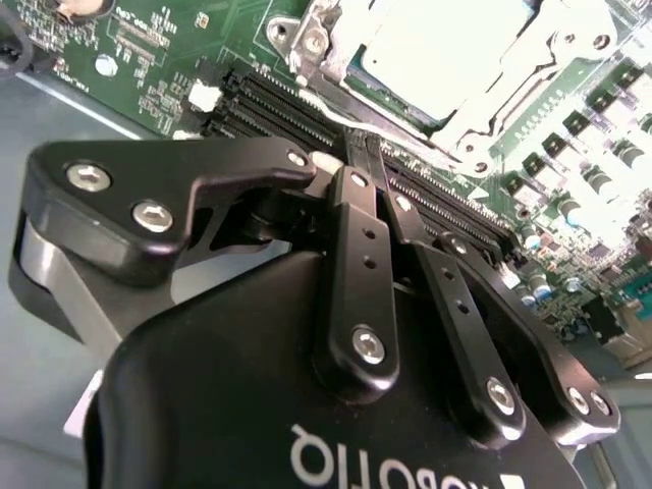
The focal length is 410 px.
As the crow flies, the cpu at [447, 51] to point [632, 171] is 9.0 cm.
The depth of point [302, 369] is 6.8 cm.
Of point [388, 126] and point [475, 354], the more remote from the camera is point [388, 126].
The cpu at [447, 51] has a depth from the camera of 13.6 cm.
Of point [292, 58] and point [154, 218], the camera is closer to point [154, 218].
